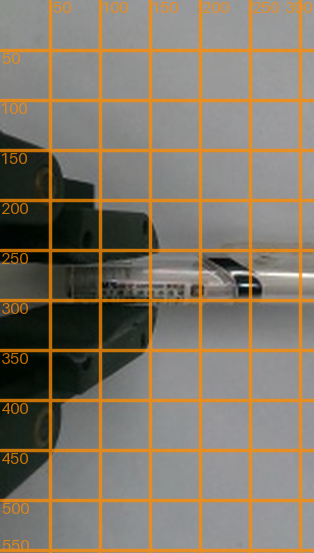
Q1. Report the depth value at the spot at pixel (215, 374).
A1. The spot at pixel (215, 374) sits about 4.7 in away.

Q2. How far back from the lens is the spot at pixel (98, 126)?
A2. 5.1 in from the camera.

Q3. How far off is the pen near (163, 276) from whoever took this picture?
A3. Depth: 3.8 in.

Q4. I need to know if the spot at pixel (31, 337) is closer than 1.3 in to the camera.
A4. no

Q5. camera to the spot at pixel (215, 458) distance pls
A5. Depth: 4.5 in.

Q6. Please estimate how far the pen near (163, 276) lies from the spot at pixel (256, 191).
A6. It's about 1.9 in.

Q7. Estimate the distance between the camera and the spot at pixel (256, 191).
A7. Roughly 5.1 in from the viewpoint.

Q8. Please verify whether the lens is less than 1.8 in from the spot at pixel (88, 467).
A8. no

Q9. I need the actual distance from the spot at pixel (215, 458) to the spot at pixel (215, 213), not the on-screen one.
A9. Approximately 2.4 in.

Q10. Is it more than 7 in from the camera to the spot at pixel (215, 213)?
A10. no

